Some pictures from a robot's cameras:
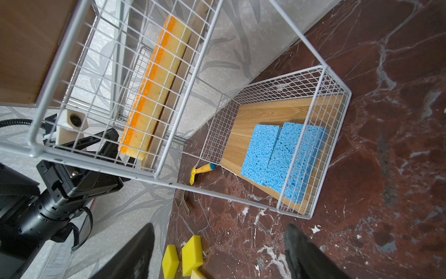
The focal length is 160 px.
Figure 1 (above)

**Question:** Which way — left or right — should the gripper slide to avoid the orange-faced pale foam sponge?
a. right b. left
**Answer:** a. right

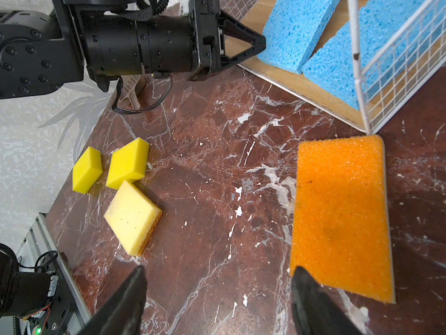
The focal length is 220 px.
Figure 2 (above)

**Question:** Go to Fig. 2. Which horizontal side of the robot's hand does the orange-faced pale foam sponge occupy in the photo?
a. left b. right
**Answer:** b. right

